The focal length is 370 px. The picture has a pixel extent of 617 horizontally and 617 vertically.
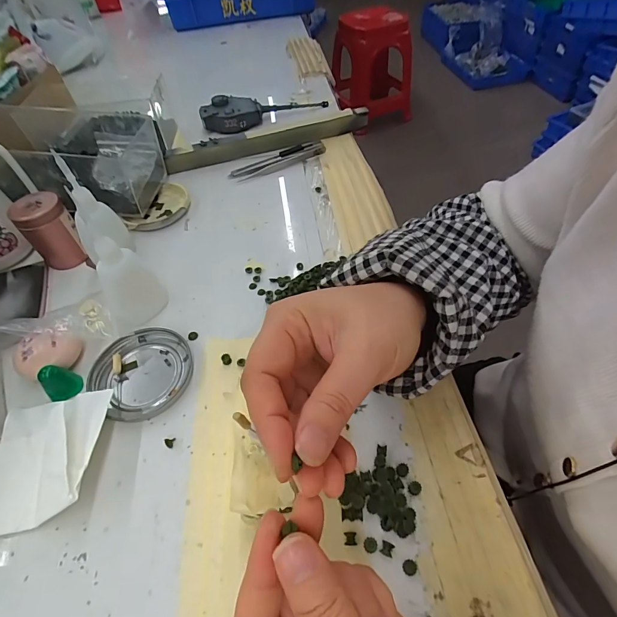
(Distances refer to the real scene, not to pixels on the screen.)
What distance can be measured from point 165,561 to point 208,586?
0.100 feet

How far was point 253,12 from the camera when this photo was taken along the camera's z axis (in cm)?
88.5

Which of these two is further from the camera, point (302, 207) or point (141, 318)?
point (302, 207)

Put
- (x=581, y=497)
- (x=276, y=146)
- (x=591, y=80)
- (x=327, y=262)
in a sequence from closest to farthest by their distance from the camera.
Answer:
1. (x=581, y=497)
2. (x=327, y=262)
3. (x=276, y=146)
4. (x=591, y=80)

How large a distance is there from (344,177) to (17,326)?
356 millimetres

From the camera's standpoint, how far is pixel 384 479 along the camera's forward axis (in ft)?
0.775

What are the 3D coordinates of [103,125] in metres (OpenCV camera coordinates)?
(-0.233, -0.207, 0.421)

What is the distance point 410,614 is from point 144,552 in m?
0.156

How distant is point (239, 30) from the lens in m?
0.882

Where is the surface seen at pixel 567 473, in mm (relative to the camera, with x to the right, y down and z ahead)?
(150, 96, 217)

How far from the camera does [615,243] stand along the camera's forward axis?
0.683 feet

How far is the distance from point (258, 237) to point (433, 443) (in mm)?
261

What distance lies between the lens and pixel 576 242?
0.231 meters

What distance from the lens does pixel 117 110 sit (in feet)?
1.748

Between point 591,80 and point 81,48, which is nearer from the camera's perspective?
point 81,48

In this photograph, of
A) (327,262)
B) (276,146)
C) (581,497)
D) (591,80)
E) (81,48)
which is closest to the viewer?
(581,497)

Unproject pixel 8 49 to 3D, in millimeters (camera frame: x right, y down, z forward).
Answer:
(-404, -349, 500)

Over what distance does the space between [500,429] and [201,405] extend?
11.16 inches

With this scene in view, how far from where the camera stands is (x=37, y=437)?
10.50 inches

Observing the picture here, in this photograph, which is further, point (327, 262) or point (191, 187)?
point (191, 187)

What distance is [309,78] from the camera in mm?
636

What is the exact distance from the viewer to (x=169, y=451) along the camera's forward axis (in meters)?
0.261

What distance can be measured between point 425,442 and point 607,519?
0.321 feet
